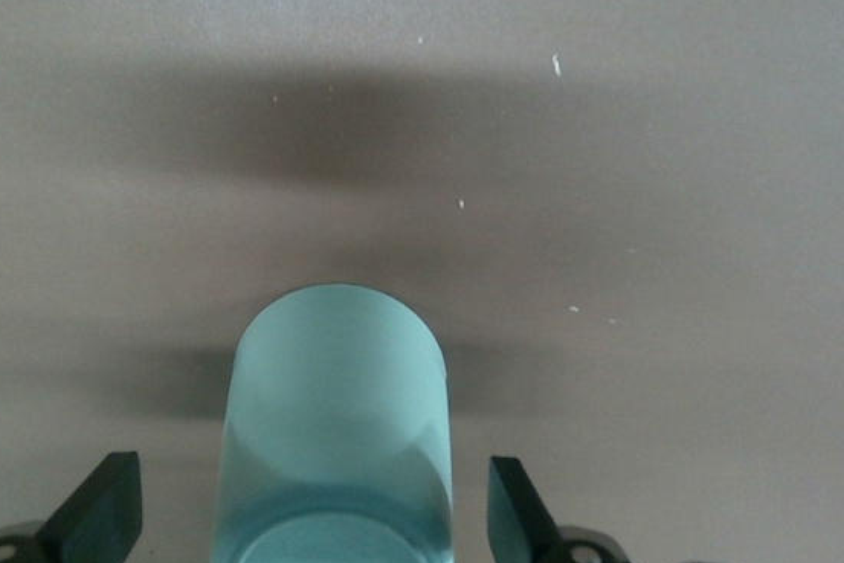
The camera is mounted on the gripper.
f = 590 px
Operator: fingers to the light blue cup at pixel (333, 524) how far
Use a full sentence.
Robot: From the fingertips, the distance to the light blue cup comes to 3.9 cm.
